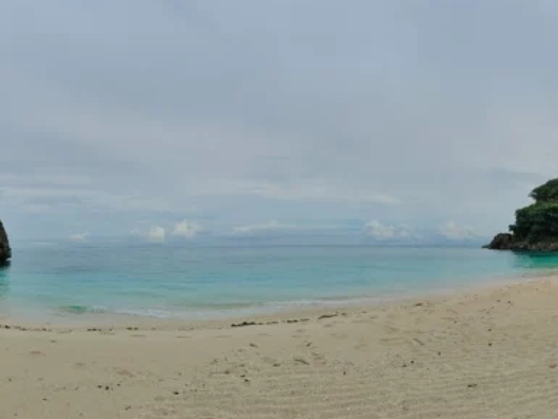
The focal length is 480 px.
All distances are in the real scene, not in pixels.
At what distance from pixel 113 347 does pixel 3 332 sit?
8.58 feet

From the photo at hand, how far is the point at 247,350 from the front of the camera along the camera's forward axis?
7582 millimetres

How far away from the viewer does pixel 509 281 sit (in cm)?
2236

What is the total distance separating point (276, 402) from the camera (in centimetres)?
526

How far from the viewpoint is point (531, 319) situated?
369 inches

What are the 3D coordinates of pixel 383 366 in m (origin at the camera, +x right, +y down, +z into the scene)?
(1.46, 2.15, 6.55)

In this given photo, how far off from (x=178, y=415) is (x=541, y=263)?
45.5 meters

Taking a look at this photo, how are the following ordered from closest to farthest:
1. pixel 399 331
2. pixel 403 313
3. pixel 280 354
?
pixel 280 354, pixel 399 331, pixel 403 313

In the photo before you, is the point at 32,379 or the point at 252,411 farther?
the point at 32,379

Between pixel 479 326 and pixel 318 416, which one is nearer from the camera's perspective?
pixel 318 416

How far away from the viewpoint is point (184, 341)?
26.9 ft

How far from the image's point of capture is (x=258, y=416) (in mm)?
4887

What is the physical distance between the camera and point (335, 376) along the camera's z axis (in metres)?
6.12

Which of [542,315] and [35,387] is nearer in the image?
[35,387]

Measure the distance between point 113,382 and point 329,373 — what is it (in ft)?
8.72

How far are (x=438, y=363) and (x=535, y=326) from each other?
11.0 ft

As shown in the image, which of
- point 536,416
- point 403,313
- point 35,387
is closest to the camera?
point 536,416

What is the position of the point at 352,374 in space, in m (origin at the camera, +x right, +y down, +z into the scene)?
(0.97, 2.13, 6.17)

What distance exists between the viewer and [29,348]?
7.44 metres

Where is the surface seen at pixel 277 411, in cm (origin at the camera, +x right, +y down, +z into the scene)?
(0, 209, 502)

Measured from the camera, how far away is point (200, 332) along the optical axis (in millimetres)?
9414

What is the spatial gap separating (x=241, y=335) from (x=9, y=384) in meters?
3.90

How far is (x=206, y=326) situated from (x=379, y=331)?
4.00 meters
